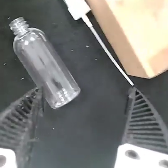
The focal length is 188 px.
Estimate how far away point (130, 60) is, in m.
0.231
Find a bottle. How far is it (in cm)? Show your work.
Position in the image: (43, 66)
Edges: (14, 19), (68, 102)
Size in pixels = sqrt((68 - 14)^2 + (102 - 19)^2) = 99 px
Real size ≈ 11.4 cm
Depth = focal length * real size / size in pixels = 188 * 11.4 / 99 = 21.6 cm
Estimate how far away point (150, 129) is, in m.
0.090
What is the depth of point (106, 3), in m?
0.203
